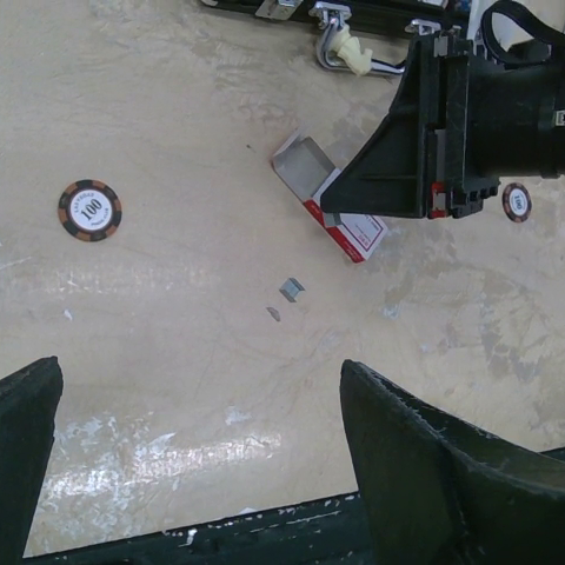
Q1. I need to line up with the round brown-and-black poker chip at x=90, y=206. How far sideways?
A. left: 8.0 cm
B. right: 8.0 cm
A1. A.

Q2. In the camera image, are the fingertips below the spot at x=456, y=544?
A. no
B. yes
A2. A.

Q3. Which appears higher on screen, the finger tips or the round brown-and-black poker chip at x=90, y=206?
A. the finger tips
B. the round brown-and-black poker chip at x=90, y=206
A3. B.

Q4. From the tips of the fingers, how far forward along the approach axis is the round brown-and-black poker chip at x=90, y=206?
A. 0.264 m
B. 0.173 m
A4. B.

